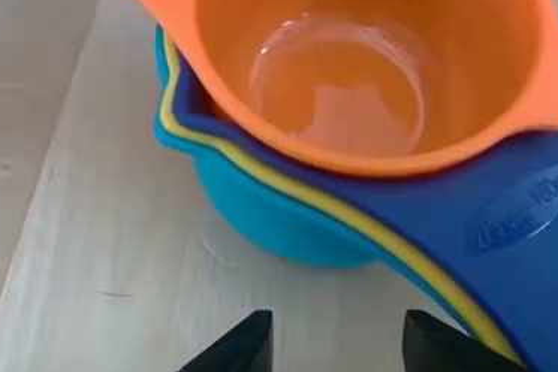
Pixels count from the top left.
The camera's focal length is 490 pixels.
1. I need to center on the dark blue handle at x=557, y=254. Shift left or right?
Right, as far as I can tell.
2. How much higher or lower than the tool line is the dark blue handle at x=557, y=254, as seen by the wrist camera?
I'd say 0.025 m up.
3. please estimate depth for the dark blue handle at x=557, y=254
The camera is 0.085 m from the dark blue handle at x=557, y=254.
